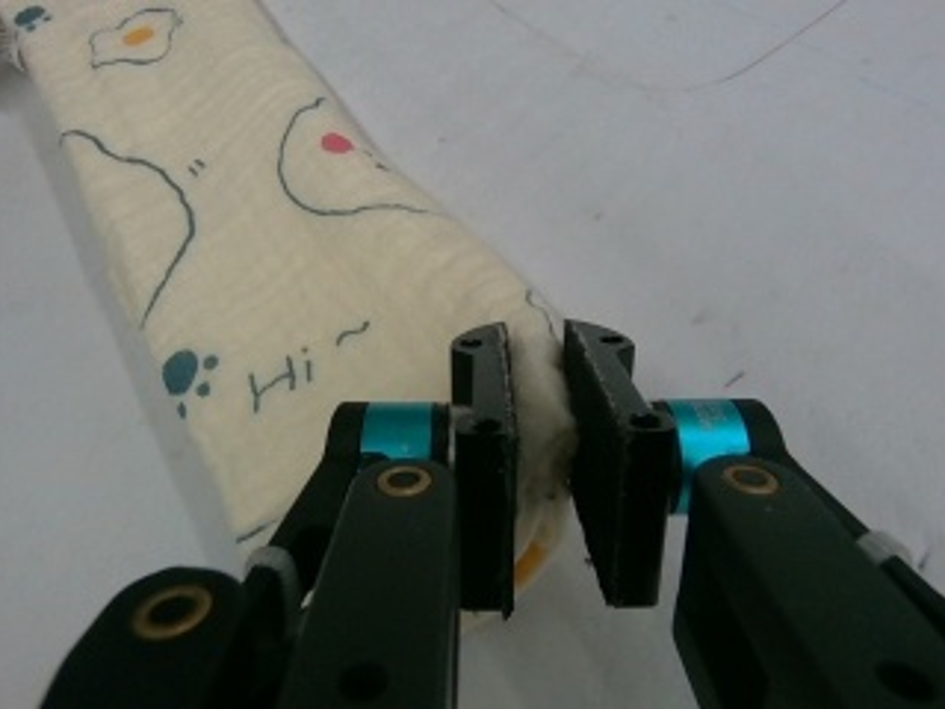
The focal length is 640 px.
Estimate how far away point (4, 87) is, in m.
0.238
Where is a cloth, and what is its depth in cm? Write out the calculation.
Pixel: (302, 273)
Opposite edges: (151, 346), (436, 203)
Span in the image = √((436 − 151)² + (346 − 203)²) = 319 px
Actual span ≈ 7.9 cm
Depth = focal length × actual span ÷ span in the image = 640 × 7.9 ÷ 319 = 15.8 cm
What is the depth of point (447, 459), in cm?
8.3
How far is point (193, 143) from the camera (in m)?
0.189
